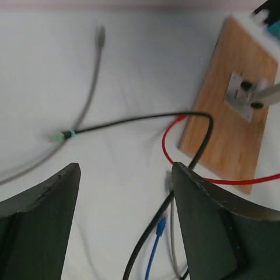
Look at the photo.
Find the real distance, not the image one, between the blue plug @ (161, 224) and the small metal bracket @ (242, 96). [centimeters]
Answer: 36.8 centimeters
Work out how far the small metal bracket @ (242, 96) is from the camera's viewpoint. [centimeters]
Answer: 56.7 centimeters
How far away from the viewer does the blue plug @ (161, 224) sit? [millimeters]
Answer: 413 millimeters
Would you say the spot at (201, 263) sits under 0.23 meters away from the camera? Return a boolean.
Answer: true
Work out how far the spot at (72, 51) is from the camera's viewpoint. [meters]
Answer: 0.386 meters
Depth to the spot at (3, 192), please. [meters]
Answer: 0.303 meters
